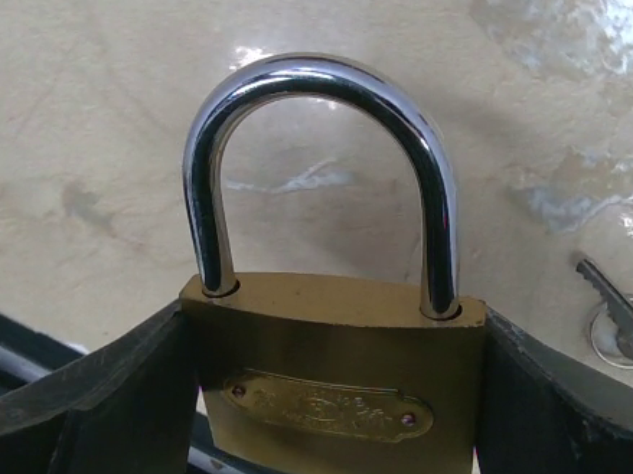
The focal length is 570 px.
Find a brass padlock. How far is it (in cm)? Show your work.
Pixel: (339, 381)
Edges: (200, 269), (458, 274)
Apparent size = sqrt((458 - 200)**2 + (274 - 269)**2) = 258 px
Actual size ~ 5.4 cm
Distance from the camera = focal length * actual size / apparent size = 570 * 5.4 / 258 = 11.9 cm
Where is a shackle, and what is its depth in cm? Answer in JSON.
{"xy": [281, 77], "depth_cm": 9.7}
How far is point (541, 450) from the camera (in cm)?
8.6
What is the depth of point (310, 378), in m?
0.120
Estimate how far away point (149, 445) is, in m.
0.096
